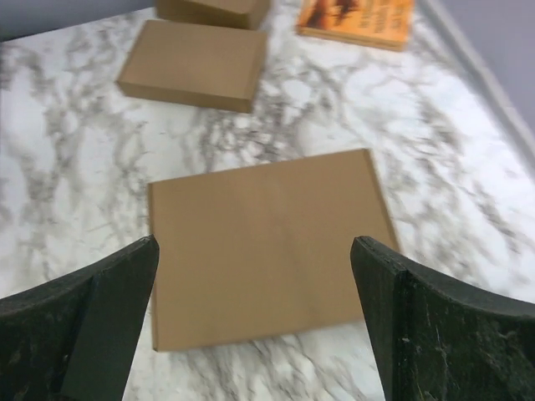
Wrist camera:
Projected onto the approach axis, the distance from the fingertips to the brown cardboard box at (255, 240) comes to 4.3 in.
